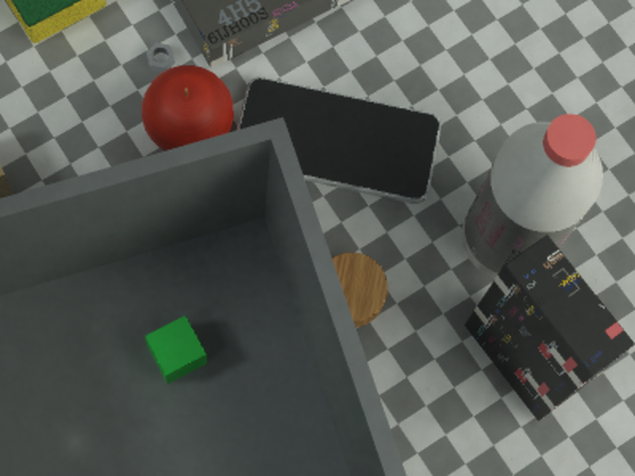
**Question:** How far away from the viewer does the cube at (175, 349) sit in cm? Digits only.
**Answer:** 102.5

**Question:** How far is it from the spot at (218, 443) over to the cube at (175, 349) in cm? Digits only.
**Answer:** 7.5

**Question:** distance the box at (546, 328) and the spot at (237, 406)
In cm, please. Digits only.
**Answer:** 24.4

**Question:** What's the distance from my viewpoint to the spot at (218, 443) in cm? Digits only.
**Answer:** 104.0

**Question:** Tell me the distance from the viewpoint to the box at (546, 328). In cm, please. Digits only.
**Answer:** 92.4

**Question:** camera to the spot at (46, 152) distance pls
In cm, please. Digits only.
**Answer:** 109.8

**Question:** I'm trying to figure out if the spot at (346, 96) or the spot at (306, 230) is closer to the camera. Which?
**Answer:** spot at (306, 230)

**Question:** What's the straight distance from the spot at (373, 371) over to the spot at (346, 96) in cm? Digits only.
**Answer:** 21.2

